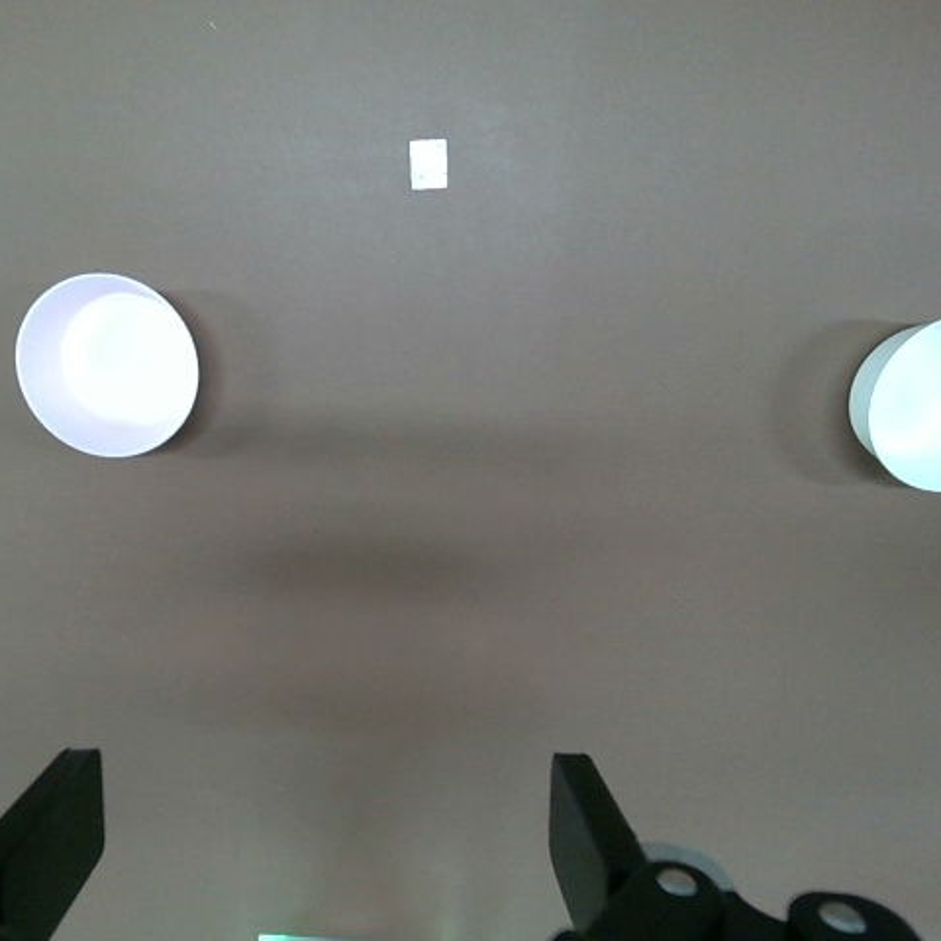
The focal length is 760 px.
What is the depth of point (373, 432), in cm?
54.3
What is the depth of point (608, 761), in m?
0.62
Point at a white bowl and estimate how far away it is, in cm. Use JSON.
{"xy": [940, 402], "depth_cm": 51.5}
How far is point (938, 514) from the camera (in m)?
0.56
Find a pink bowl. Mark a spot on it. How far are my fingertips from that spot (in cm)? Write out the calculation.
Where the fingertips would meet: at (330, 766), depth ~ 16.4 cm
Pink bowl: at (108, 365), depth ~ 53.0 cm
Ahead = object depth - fingertip depth = 53.0 - 16.4 = 36.6 cm
Right of the fingertips ~ -17.8 cm
Down from the fingertips ~ -14.1 cm
Total distance = sqrt(ahead**2 + right**2 + down**2) = sqrt(36.6**2 + (-17.8)**2 + (-14.1)**2) = 43.1 cm
